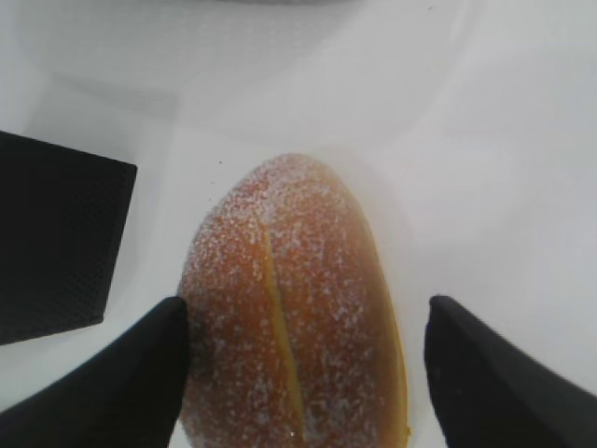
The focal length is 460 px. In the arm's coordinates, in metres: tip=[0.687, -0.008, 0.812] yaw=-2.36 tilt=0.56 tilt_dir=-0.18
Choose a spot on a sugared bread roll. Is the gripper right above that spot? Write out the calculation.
Sugared bread roll: at (290, 327)
Spot straight below the gripper: (307, 329)
Gap right in the picture ≈ 0.001 m
Gap up in the picture ≈ 0.004 m
Picture right, in the arm's axes = (cos(yaw), sin(yaw)) = (cos(-2.36), sin(-2.36)) = (-0.710, -0.704)
Picture up, in the arm's axes = (-sin(yaw), cos(yaw)) = (0.704, -0.710)
Move = gap right × picture right + gap up × picture up = 0.001 × (-0.710, -0.704) + 0.004 × (0.704, -0.710) = (0.002, -0.004) m
New position = tip + move = (0.687, -0.008) + (0.002, -0.004) = (0.689, -0.012) m
Distance to move = √(0.002² + (-0.004)²) = 0.004 m
Lined up (within 0.02 m)? 0.004 < 0.02, so yes
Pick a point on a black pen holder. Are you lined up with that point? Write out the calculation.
Black pen holder: at (47, 234)
Spot straight below the gripper: (307, 329)
Gap right in the picture ≈ -0.107 m
Gap up in the picture ≈ 0.026 m
Picture right, in the arm's axes = (cos(yaw), sin(yaw)) = (cos(-2.36), sin(-2.36)) = (-0.710, -0.704)
Picture up, in the arm's axes = (-sin(yaw), cos(yaw)) = (0.704, -0.710)
Move = gap right × picture right + gap up × picture up = -0.107 × (-0.710, -0.704) + 0.026 × (0.704, -0.710) = (0.094, 0.057) m
New position = tip + move = (0.687, -0.008) + (0.094, 0.057) = (0.781, 0.049) m
Distance to move = √(0.094² + 0.057²) = 0.110 m
Lined up (within 0.02 m)? 0.110 ≥ 0.02, so no
